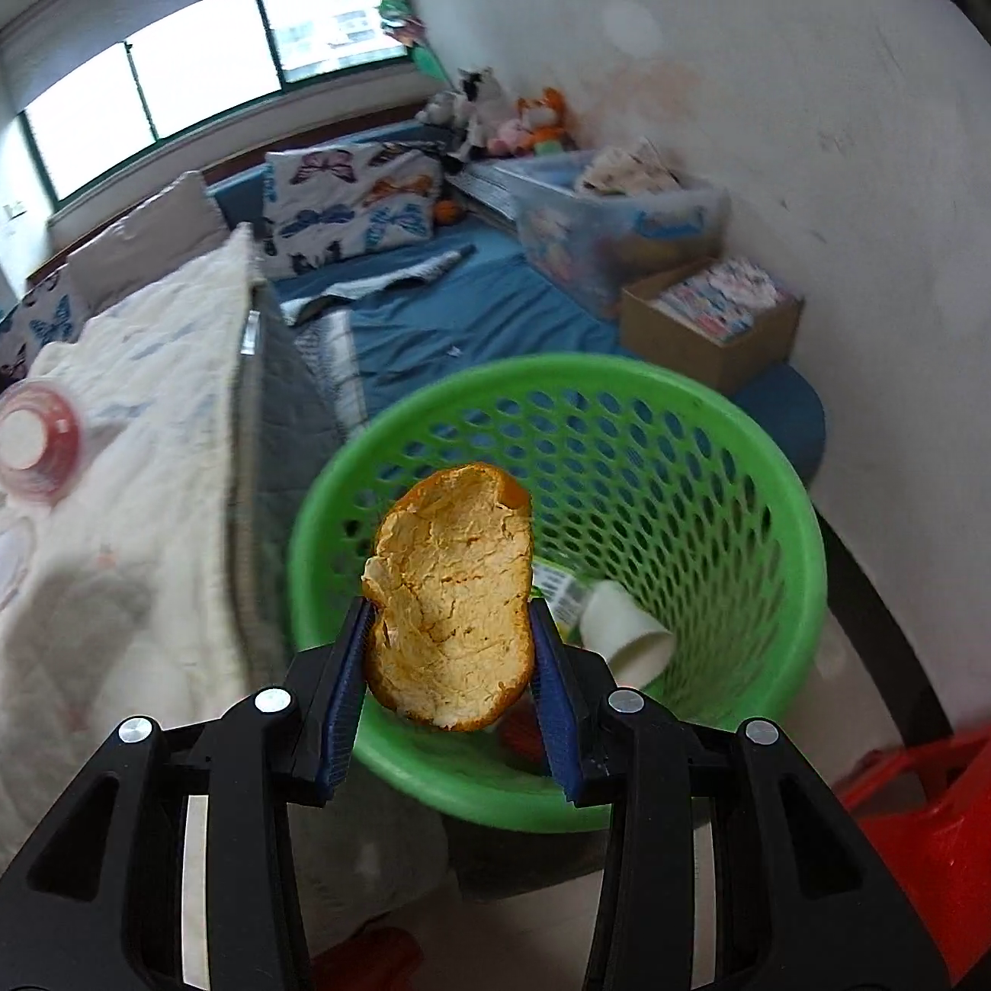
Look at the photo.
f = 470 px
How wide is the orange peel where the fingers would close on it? 0.041 m
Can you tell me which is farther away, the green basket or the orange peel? The more distant is the green basket.
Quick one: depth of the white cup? I'd say 0.343 m.
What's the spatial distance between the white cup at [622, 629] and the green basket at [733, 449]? Roughly 0.172 m in a straight line.
